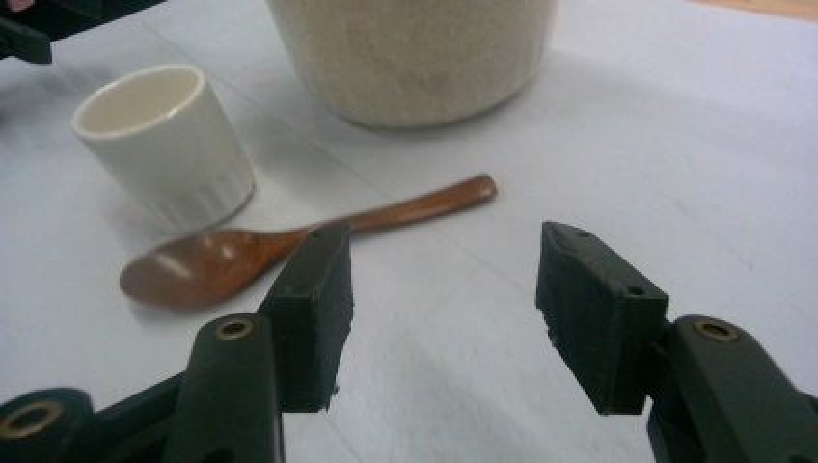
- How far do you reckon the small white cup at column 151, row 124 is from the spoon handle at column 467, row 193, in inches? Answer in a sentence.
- Going straight from the small white cup at column 151, row 124 to the spoon handle at column 467, row 193 covers 5.8 in.
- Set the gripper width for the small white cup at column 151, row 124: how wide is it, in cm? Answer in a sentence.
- Side to side, the width of the small white cup at column 151, row 124 is about 5.8 cm.
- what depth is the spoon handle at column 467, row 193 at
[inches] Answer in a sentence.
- From the lens, the spoon handle at column 467, row 193 is about 8.4 in away.
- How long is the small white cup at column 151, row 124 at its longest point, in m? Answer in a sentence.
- The length of the small white cup at column 151, row 124 is about 0.086 m.
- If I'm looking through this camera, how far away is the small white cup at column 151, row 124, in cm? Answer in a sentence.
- The distance between the lens and the small white cup at column 151, row 124 is 18.1 cm.
